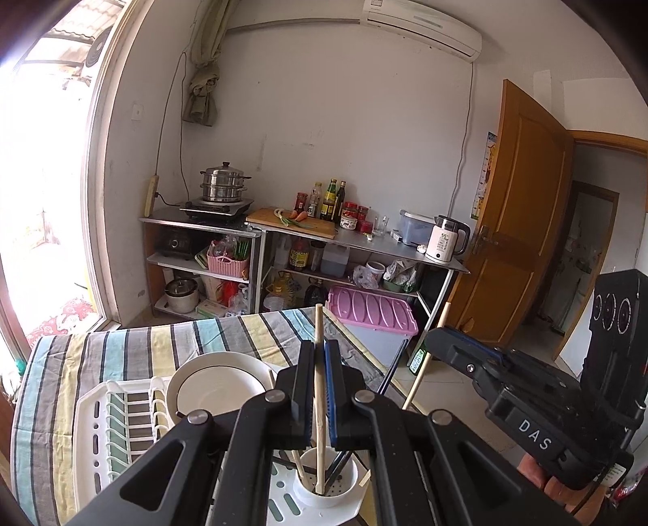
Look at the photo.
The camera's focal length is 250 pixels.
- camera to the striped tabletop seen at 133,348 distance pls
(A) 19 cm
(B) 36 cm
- B
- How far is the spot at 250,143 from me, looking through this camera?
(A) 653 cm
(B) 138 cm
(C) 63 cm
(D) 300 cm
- B
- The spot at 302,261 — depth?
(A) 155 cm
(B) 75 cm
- A
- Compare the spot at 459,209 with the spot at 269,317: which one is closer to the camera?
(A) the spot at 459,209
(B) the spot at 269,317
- B
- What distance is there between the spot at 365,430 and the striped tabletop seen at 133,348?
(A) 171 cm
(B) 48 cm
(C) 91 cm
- B
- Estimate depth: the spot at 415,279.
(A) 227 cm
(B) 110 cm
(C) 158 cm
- C
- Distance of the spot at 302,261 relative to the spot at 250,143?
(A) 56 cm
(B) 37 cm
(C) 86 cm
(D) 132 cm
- C
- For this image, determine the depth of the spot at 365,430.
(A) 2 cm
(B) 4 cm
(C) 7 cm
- C
